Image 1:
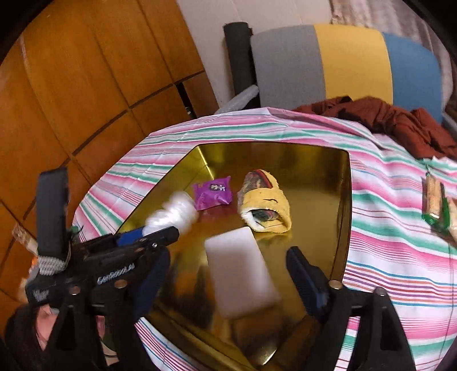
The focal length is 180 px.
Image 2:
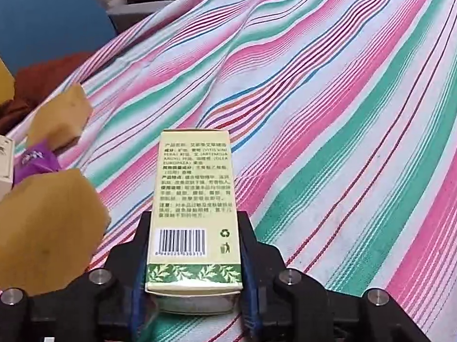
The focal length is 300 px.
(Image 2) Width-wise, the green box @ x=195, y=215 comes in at 3.0 cm.
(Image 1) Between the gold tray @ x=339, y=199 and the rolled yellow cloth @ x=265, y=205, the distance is 11.2 cm.
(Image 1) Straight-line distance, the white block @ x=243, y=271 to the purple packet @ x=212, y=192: 12.7 cm.
